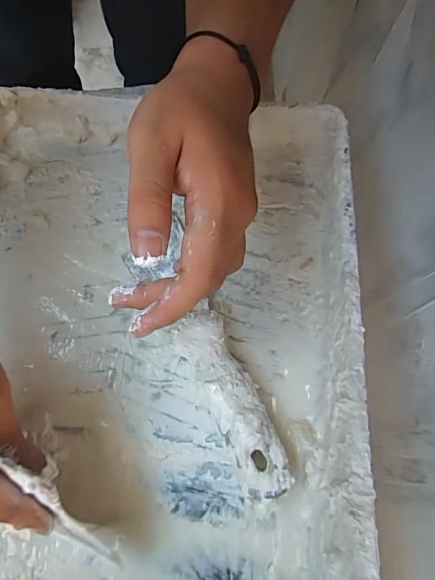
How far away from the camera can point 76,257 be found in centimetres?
28.7

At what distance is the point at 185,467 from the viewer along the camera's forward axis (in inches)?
10.05

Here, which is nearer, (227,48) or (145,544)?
(227,48)

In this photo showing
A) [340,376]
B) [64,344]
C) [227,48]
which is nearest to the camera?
[227,48]

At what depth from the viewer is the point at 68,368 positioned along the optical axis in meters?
0.261

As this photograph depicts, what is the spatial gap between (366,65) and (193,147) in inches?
12.79

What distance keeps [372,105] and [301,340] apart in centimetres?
25.5

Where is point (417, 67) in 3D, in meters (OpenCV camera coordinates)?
(0.144, -0.169, 0.344)

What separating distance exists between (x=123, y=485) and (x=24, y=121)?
280 mm

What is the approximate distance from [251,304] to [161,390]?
82mm

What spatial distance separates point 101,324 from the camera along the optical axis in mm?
273

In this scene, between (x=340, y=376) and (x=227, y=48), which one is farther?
(x=340, y=376)

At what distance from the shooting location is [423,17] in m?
0.340

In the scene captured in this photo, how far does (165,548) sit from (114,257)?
187mm

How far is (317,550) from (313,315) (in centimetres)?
13.3

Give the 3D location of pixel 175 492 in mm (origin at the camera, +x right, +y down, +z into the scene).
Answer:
(-31, 124, 258)

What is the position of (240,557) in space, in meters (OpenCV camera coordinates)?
(0.008, 0.160, 0.258)

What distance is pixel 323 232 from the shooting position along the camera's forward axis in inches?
11.65

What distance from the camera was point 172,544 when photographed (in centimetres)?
25.6

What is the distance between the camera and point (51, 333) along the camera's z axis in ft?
0.877

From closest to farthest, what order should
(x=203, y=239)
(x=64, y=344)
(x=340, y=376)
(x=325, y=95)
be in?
1. (x=203, y=239)
2. (x=340, y=376)
3. (x=64, y=344)
4. (x=325, y=95)

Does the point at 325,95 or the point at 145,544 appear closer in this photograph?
the point at 145,544

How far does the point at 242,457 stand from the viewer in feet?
0.746
